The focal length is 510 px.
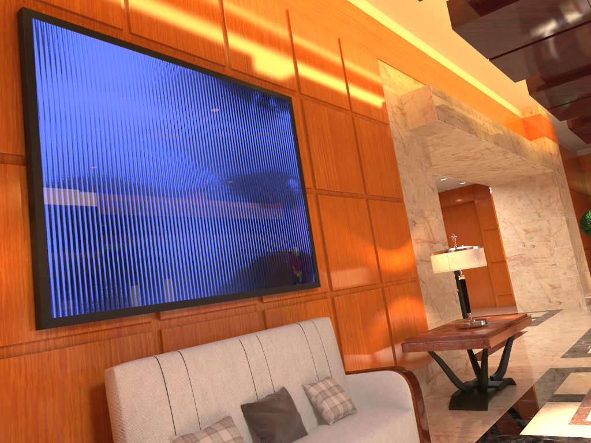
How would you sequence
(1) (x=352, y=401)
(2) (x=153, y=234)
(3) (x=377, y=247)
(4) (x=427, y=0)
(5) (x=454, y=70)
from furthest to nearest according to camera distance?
1. (5) (x=454, y=70)
2. (4) (x=427, y=0)
3. (3) (x=377, y=247)
4. (1) (x=352, y=401)
5. (2) (x=153, y=234)

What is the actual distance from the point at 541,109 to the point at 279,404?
10355 mm

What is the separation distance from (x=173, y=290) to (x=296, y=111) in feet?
6.31

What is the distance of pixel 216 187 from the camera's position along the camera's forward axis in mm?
3067

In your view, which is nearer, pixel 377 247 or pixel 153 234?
pixel 153 234

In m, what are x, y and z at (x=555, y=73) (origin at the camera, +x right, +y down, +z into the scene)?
(3.37, -1.65, 6.63)

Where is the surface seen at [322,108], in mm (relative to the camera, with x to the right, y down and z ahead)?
(229, -787, 4358)

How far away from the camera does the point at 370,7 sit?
580 cm

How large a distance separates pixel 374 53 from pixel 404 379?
12.0ft

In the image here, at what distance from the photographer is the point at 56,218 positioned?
224 centimetres

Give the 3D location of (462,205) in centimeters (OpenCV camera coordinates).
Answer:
(434, 12, 1333)

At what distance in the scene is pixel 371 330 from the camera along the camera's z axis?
4194 millimetres

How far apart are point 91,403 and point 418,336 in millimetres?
2822

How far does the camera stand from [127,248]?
2.49 metres

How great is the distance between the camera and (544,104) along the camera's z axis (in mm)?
7611

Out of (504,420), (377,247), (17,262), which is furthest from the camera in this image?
(377,247)

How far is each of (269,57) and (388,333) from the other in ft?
8.18

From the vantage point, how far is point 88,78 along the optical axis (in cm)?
253

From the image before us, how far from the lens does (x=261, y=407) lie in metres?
2.52

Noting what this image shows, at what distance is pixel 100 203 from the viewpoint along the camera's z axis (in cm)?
243

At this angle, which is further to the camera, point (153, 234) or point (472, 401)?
point (472, 401)

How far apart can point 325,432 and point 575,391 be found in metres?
2.64

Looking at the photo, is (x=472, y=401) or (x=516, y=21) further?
(x=516, y=21)
